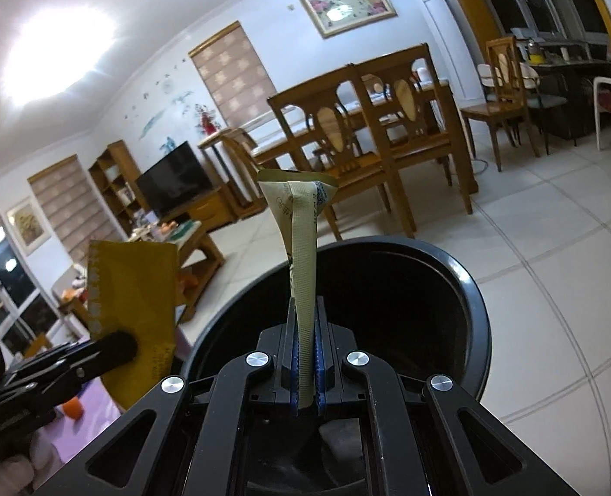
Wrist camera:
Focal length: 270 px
Estimate depth: the tan packet at (302, 231). [mm]
116

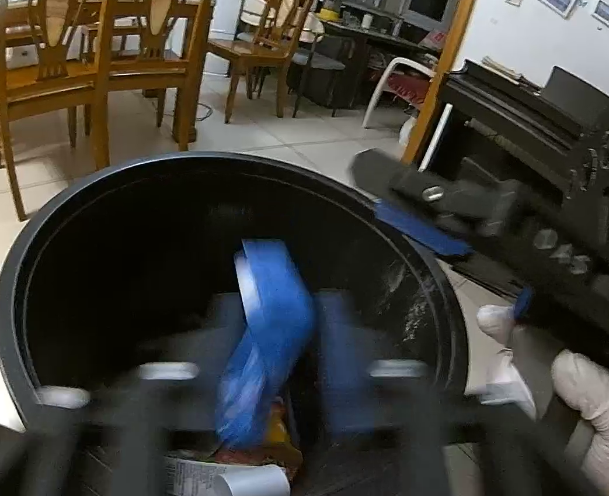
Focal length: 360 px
Estimate depth: the black bin at (56, 233). [mm]
191

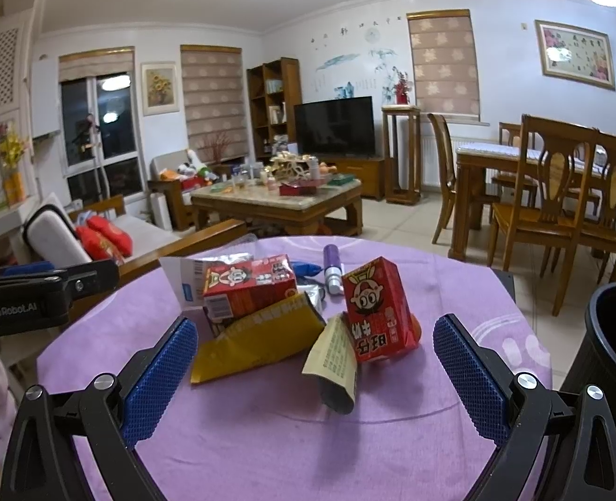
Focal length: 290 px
Estimate depth: the purple tube at (333, 265). [mm]
388

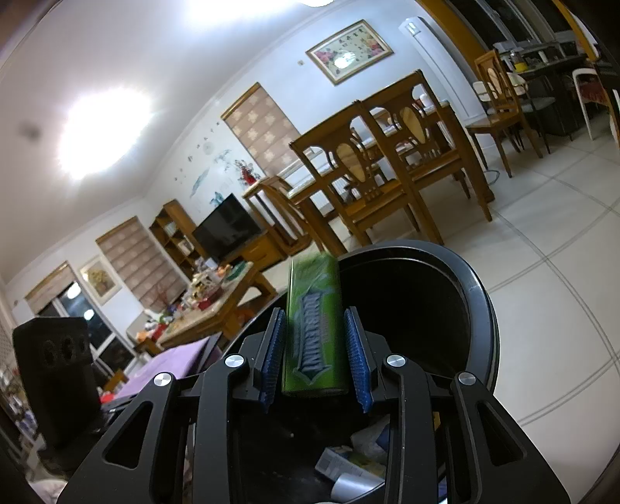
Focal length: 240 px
Estimate depth: pixel (123, 378). [mm]
2047

